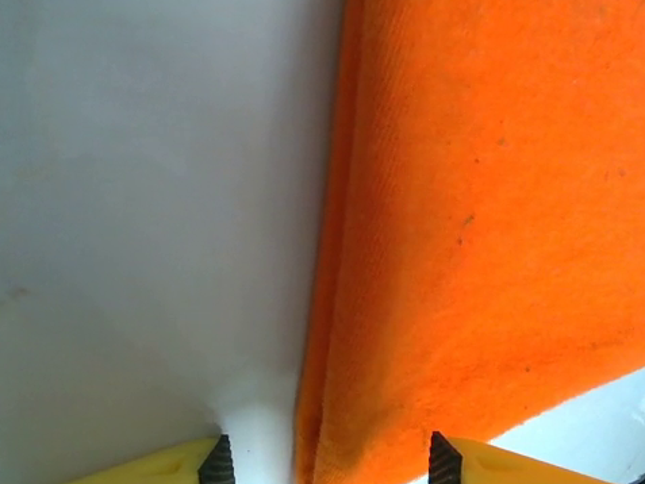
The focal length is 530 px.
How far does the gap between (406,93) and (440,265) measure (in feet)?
0.12

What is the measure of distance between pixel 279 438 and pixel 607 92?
102 millimetres

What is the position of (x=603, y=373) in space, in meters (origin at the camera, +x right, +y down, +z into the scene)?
(0.096, 0.045, 0.178)

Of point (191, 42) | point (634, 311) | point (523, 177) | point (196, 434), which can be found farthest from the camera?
point (634, 311)

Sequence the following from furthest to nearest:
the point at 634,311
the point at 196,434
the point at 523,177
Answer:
the point at 634,311 > the point at 523,177 > the point at 196,434

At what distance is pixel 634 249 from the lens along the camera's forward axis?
0.15 m

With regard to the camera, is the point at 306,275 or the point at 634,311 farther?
the point at 634,311

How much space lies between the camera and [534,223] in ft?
0.39

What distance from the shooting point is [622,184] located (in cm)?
13.4

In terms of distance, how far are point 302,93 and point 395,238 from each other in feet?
0.10

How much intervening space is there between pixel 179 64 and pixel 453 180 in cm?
5.4

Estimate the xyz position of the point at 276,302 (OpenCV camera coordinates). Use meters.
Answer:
(-0.008, 0.010, 0.087)

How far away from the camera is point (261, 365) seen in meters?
0.09

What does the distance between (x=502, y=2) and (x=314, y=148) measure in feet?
0.14

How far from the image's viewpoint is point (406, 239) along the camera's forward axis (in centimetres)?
9.5

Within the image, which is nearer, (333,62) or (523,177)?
(333,62)

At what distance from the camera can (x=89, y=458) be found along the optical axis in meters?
0.08

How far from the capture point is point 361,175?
8.5 centimetres

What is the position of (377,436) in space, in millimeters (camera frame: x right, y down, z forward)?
(12, 41, 110)

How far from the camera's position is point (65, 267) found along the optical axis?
0.07 m

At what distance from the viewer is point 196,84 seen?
67 mm

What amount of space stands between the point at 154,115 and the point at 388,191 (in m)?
0.04

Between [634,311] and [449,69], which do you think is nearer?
[449,69]
